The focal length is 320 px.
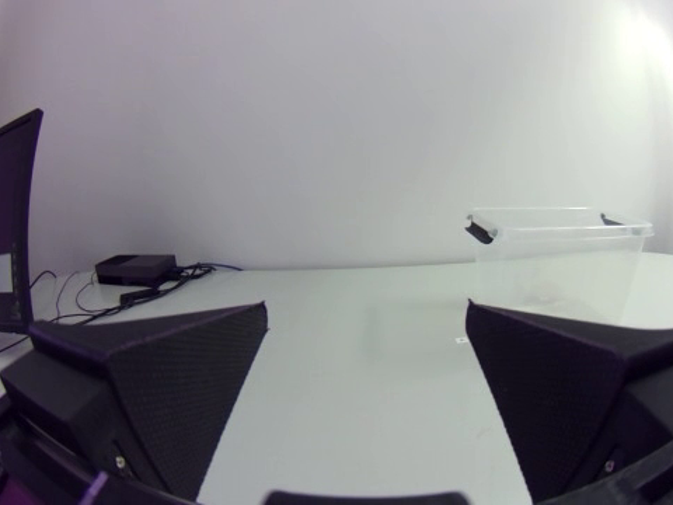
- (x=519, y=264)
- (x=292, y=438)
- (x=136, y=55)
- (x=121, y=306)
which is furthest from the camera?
(x=136, y=55)

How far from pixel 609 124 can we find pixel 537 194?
372 millimetres

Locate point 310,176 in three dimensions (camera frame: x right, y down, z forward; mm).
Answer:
(-65, -187, 764)

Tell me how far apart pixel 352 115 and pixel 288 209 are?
28.3cm

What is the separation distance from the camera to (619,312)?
0.35 metres

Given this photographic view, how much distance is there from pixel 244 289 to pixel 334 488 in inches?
20.88

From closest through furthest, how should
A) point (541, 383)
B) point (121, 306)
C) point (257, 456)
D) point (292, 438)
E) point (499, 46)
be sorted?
point (541, 383), point (257, 456), point (292, 438), point (121, 306), point (499, 46)

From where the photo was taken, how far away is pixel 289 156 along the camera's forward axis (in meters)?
0.75

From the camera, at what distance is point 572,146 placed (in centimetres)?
67.9

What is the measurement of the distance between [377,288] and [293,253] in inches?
10.37

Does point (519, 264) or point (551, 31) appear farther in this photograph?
point (551, 31)

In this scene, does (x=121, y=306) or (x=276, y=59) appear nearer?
(x=121, y=306)

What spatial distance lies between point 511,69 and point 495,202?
1.211 feet

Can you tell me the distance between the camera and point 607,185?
697mm

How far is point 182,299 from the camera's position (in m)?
0.65

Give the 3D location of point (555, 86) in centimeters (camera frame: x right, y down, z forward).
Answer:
(60.2, -45.5, 63.6)

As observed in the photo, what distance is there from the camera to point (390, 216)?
77.9cm

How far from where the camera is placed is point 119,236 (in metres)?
0.85

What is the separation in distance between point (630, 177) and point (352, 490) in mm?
1129

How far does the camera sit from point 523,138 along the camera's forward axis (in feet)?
2.27

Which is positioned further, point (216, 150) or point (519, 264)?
point (216, 150)

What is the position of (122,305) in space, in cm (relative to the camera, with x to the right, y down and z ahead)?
(-48.0, 12.5, 59.0)

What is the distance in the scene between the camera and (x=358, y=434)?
0.934ft
